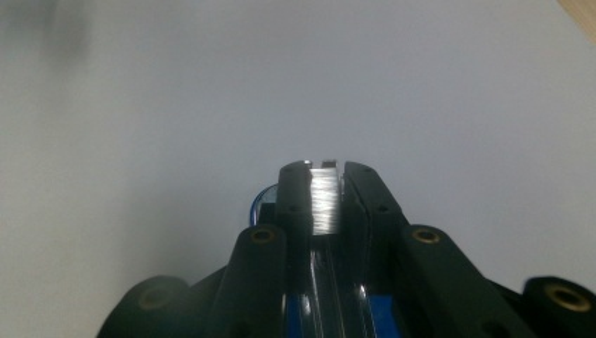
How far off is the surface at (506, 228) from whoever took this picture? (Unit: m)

0.145 m.

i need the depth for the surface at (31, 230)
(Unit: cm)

14.2 cm.

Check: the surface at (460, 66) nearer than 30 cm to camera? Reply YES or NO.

YES.

